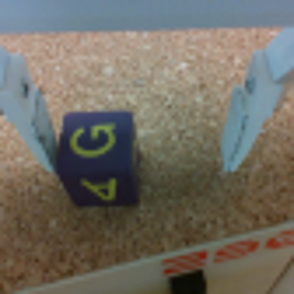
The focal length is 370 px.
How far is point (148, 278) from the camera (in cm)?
19.8
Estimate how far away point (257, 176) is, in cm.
19.1
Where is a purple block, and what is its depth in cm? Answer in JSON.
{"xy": [96, 162], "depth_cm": 16.4}
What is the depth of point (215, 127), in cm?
21.2
